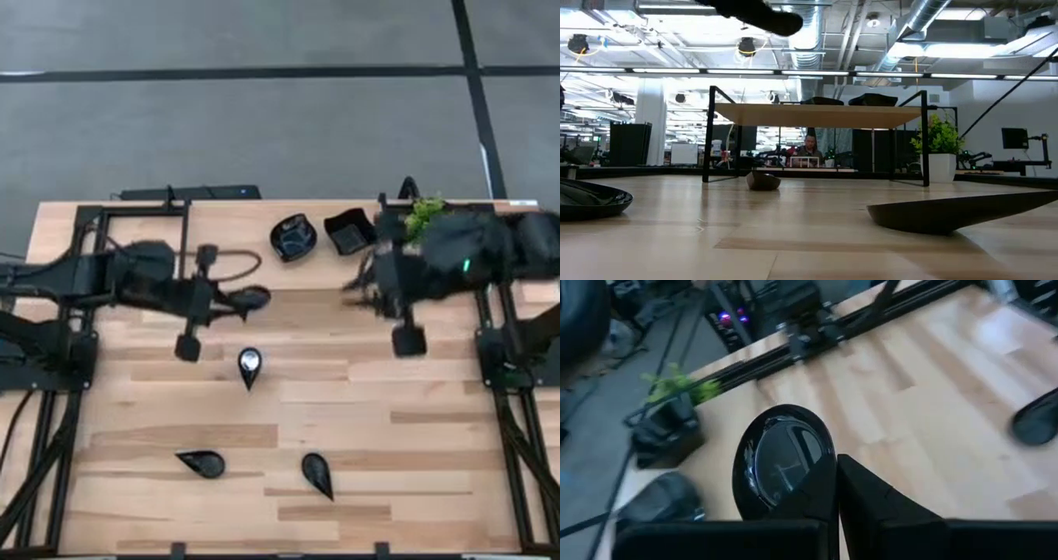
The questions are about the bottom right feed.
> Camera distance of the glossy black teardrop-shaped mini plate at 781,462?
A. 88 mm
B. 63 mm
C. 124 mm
C
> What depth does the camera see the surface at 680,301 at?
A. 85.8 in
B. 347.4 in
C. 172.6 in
C
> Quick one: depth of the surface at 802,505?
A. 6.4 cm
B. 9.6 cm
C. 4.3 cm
A
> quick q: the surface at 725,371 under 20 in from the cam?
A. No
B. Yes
A
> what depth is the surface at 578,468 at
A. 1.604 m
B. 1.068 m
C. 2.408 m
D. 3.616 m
C
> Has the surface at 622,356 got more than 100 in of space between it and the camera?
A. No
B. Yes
B
